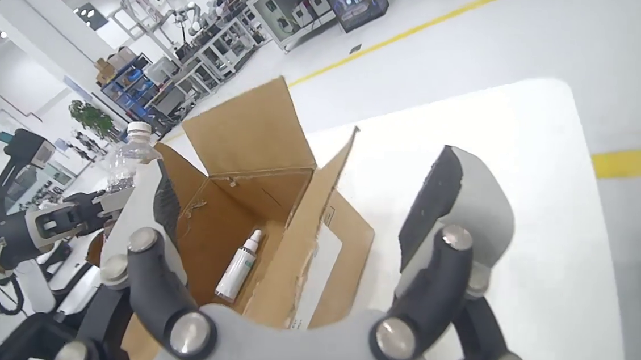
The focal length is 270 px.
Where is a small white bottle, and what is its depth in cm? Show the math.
Location: (237, 265)
Edges: (223, 297), (260, 229)
Size in pixels = √((260 − 223)² + (297 − 229)²) = 77 px
Real size ≈ 14.3 cm
Depth = focal length × real size ÷ size in pixels = 270 × 14.3 ÷ 77 = 50.1 cm
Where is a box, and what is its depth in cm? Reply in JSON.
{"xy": [253, 157], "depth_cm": 42.5}
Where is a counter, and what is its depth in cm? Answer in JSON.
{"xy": [484, 134], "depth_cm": 41.4}
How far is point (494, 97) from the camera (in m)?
0.448
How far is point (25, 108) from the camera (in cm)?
641.7
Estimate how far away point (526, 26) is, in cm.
140.9
